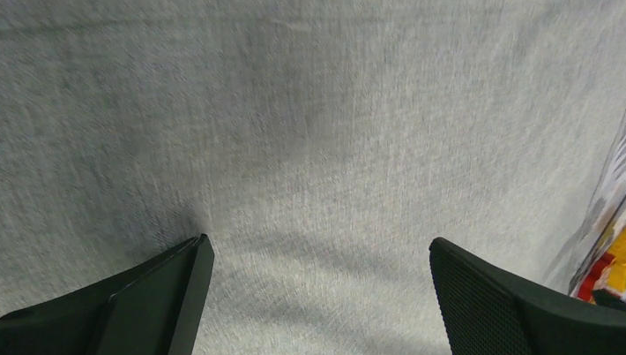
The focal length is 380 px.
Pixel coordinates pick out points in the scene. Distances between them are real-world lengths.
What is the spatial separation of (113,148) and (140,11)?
4.2cm

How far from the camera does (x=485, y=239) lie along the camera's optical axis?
11.47 inches

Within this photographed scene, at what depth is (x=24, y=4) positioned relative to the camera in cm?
9.8

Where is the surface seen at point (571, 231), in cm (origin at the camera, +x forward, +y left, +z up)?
(40.3, -28.5, -6.0)

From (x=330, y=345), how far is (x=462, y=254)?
144 mm

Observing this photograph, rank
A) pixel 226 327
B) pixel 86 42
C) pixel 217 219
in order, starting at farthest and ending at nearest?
1. pixel 226 327
2. pixel 217 219
3. pixel 86 42

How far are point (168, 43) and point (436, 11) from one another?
0.120 m

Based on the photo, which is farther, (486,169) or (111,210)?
(486,169)

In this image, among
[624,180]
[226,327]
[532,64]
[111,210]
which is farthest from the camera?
[624,180]

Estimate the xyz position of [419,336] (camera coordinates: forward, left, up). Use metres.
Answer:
(0.294, -0.085, -0.127)

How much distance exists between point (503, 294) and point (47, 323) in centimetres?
9.2

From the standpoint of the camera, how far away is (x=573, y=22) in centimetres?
24.1

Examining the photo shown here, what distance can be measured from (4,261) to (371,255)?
0.165 m

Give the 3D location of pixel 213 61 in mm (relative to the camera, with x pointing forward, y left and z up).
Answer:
(129, 33, 38)

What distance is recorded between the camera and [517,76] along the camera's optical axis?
0.752 feet

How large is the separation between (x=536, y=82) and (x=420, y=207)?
11.6cm

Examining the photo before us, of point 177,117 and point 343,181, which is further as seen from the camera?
point 343,181

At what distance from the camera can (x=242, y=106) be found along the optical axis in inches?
5.52

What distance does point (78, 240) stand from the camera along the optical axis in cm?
12.6

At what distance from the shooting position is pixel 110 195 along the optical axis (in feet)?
0.415

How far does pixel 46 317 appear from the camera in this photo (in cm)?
6.8

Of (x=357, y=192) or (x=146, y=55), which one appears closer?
(x=146, y=55)

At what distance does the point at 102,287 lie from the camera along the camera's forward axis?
0.301 ft
